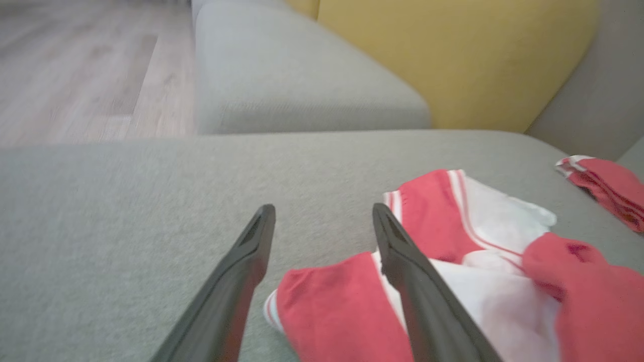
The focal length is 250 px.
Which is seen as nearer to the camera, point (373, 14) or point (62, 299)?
point (62, 299)

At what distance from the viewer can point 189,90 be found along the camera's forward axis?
1152 mm

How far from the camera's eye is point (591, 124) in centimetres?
61.6

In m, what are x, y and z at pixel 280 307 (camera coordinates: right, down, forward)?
(-0.021, 0.059, 0.124)

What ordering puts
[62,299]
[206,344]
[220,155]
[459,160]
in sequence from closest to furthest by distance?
[206,344]
[62,299]
[220,155]
[459,160]

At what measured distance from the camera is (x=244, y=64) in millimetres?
532

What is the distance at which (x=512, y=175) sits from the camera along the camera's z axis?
33.2cm

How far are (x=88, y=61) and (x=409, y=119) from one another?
159.6 centimetres

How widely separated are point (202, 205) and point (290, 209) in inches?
2.77

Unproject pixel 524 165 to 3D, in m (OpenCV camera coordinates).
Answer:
(0.315, -0.041, 0.372)

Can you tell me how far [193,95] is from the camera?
1.124 m

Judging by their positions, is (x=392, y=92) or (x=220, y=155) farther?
(x=392, y=92)

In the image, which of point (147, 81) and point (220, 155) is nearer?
point (220, 155)

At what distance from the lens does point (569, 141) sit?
2.177 feet

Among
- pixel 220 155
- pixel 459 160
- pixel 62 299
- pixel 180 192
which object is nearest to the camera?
pixel 62 299

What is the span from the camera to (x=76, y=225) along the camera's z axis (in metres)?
0.165

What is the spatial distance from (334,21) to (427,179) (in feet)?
4.013

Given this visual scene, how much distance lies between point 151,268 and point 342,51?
2.623ft

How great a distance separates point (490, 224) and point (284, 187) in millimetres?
193

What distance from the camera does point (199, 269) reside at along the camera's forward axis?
0.512 feet

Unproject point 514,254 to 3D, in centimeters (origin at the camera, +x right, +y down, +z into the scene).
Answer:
(15.8, 5.2, 19.6)

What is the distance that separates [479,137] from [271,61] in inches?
18.37

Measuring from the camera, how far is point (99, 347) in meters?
0.117
